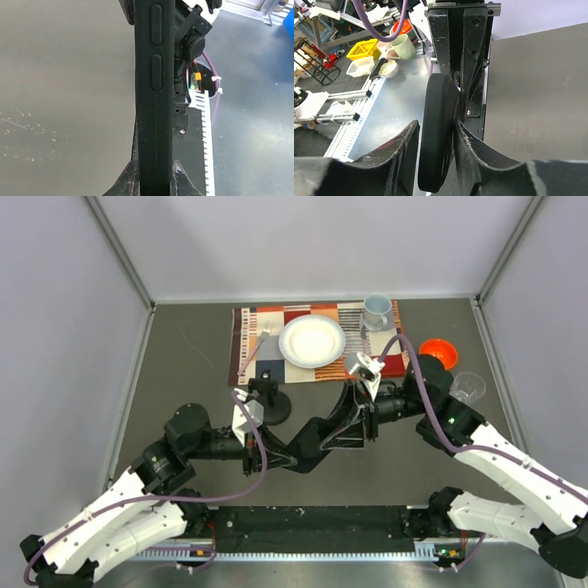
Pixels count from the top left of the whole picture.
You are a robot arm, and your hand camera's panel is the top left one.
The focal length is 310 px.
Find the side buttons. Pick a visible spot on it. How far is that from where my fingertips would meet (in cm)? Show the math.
Where the fingertips would meet: pixel (156, 169), depth ≈ 14.9 cm
Side buttons: pixel (157, 17), depth ≈ 8.8 cm
Forward = object depth − fingertip depth = 8.8 − 14.9 = -6.1 cm
Right of the fingertips ≈ 0.0 cm
Down from the fingertips ≈ -5.1 cm
Distance = √(forward² + right² + down²) = √((-6.1)² + 0.0² + (-5.1)²) = 8.0 cm
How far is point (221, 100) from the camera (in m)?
0.573
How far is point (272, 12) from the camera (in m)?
0.792
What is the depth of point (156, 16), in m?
0.088
